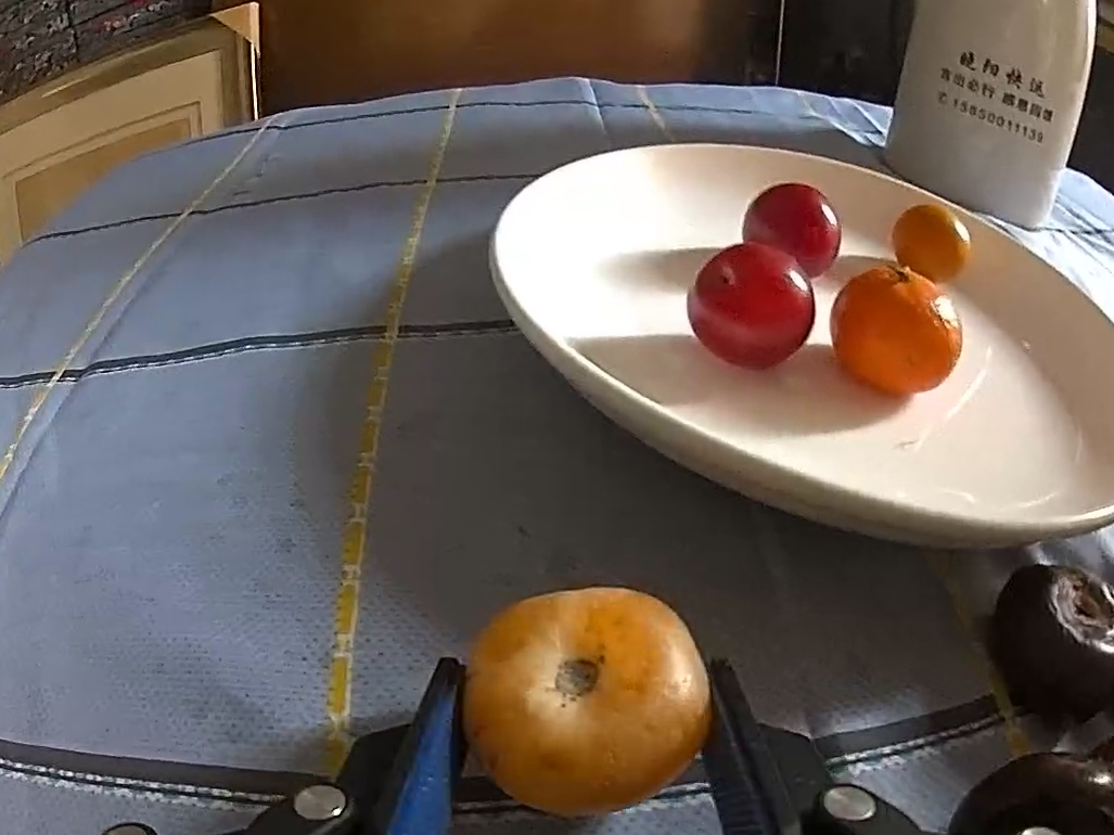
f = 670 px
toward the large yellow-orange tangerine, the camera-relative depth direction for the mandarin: closer
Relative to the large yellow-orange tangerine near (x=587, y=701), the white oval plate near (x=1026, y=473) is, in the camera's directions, 5.7 in right, 1.7 in up and 3.2 in forward.
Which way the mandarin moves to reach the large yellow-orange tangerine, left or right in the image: left.
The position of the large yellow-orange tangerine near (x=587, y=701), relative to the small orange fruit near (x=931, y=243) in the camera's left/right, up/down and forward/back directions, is 6.0 in left, 5.8 in down and 5.8 in back.
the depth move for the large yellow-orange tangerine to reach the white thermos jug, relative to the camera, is farther
